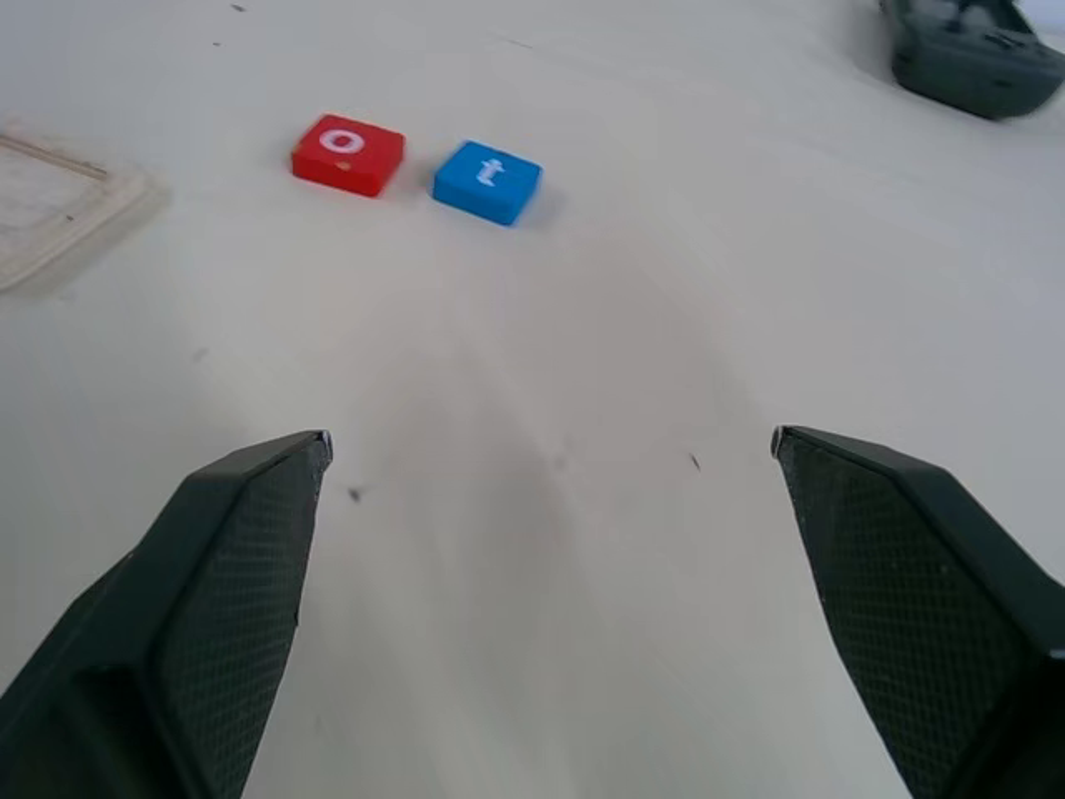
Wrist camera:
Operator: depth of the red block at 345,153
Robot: 22.9 centimeters
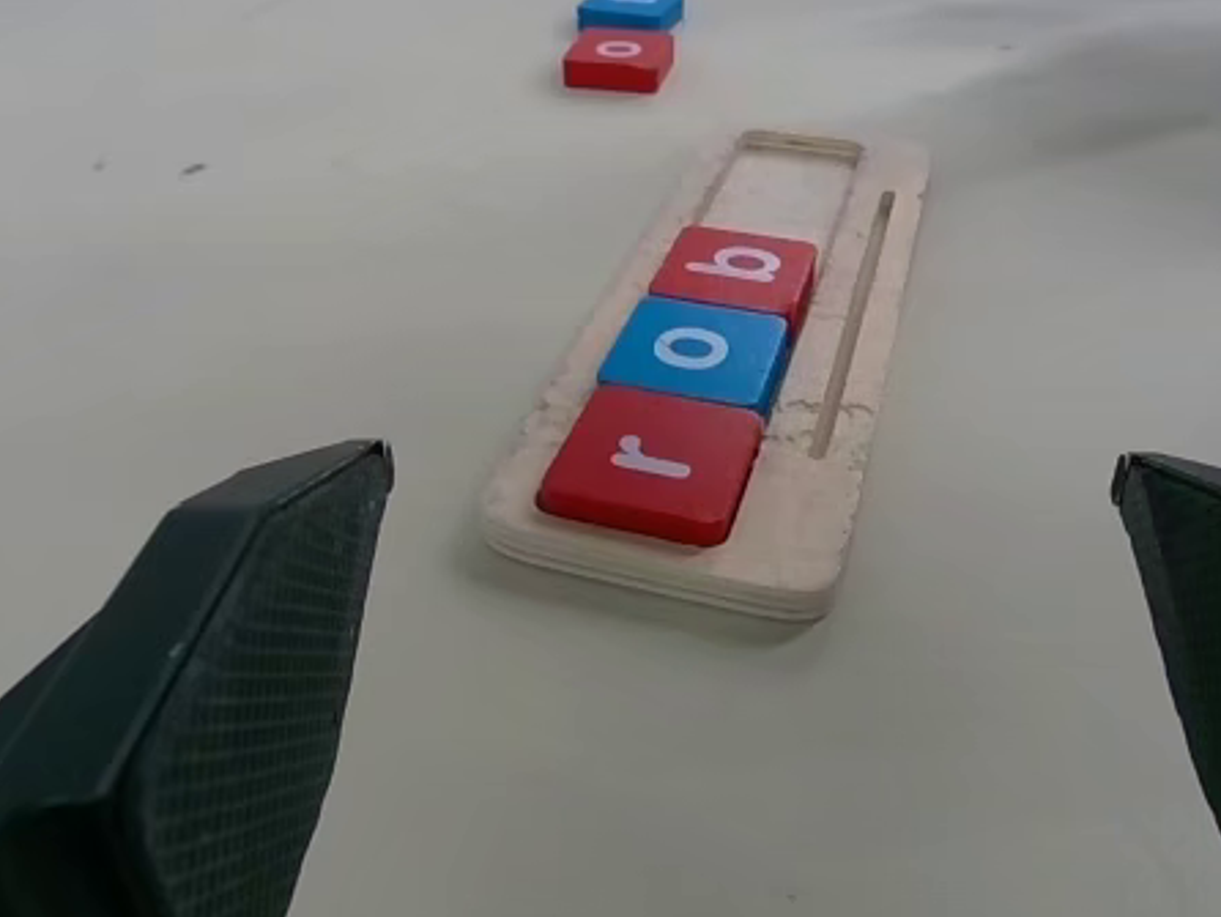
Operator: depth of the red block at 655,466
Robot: 19.0 centimeters
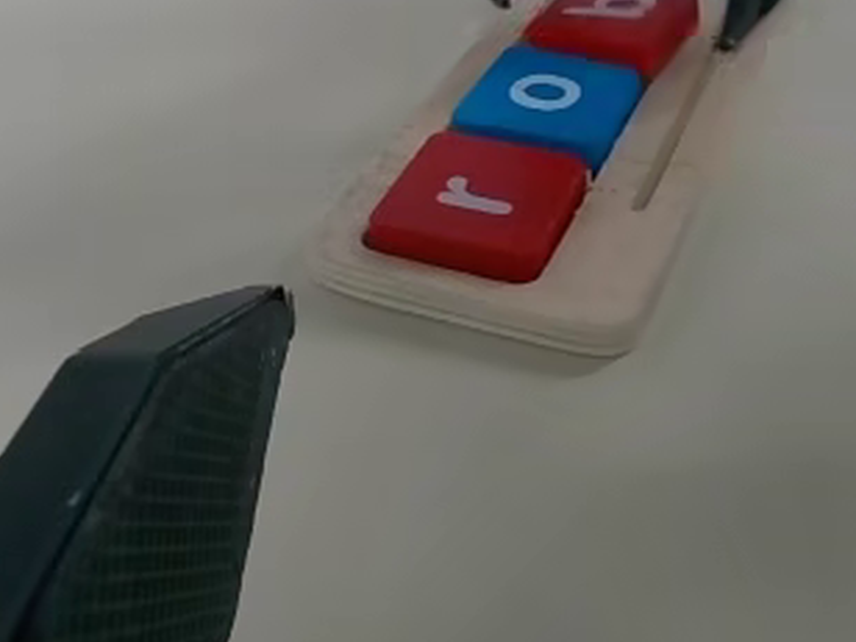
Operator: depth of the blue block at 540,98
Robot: 23.1 centimeters
